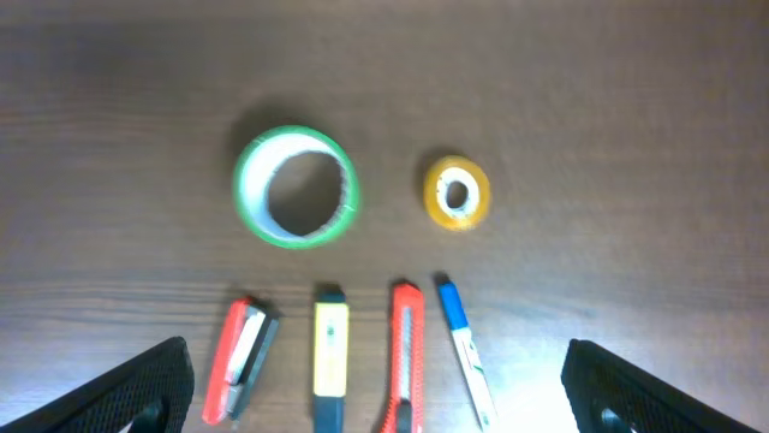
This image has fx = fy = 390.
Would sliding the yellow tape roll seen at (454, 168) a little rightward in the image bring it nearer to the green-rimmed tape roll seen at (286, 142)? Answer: No
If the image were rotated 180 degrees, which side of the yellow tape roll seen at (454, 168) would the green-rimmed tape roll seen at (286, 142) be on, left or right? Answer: Right
